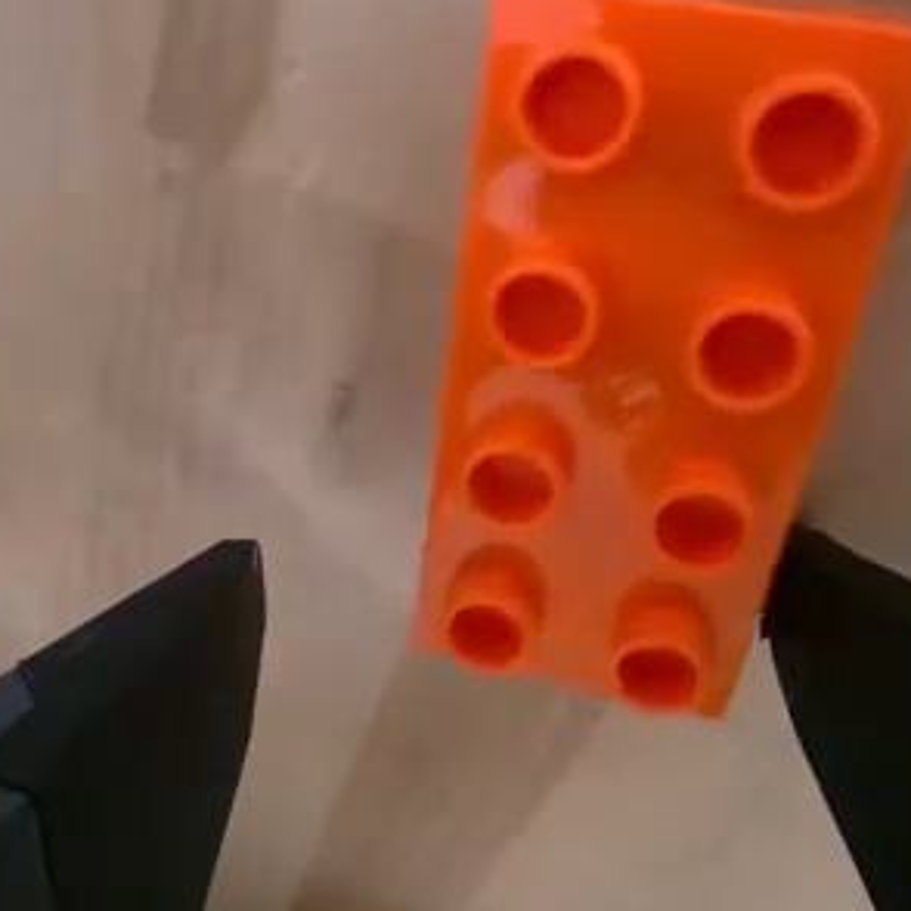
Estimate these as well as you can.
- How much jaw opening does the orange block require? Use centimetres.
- approximately 3.1 centimeters
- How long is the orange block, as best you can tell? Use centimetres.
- approximately 6.1 centimeters
